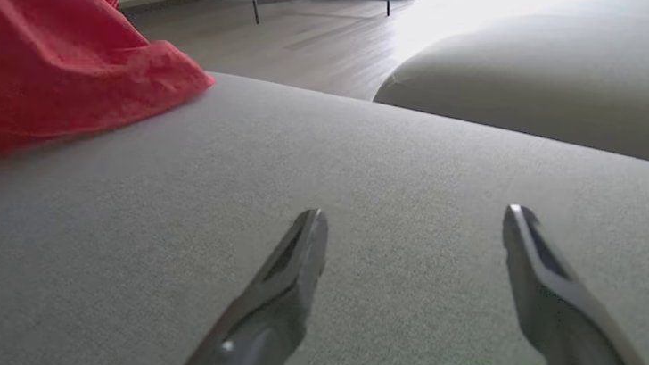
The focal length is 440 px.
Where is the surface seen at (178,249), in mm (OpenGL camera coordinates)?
(-76, -36, -251)

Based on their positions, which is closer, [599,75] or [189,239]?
[189,239]

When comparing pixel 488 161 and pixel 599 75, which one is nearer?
pixel 488 161

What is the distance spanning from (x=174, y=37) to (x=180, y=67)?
1930 millimetres

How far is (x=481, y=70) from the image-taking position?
57.2 cm

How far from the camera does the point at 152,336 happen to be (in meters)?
0.20

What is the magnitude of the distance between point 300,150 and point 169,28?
2.27 meters

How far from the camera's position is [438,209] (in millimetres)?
256

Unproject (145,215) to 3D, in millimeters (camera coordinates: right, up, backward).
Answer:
(-103, -20, -282)

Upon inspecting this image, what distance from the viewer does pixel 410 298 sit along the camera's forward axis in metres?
0.20

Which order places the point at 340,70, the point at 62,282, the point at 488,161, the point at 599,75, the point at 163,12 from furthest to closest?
the point at 163,12, the point at 340,70, the point at 599,75, the point at 488,161, the point at 62,282

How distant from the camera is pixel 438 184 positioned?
27.9 centimetres

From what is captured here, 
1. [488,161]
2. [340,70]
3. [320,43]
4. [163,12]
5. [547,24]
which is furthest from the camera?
[163,12]

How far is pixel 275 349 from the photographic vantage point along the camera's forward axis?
0.266 ft

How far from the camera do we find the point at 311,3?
9.262 ft

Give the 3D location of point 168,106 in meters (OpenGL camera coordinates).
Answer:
(-0.139, 0.069, -0.432)

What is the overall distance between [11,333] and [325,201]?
0.16 m

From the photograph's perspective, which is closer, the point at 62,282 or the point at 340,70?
the point at 62,282

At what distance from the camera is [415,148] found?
1.082 feet

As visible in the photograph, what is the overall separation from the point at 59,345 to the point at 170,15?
105.91 inches

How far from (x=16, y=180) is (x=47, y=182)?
0.083ft

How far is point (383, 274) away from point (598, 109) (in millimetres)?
418

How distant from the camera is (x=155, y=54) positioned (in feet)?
1.42
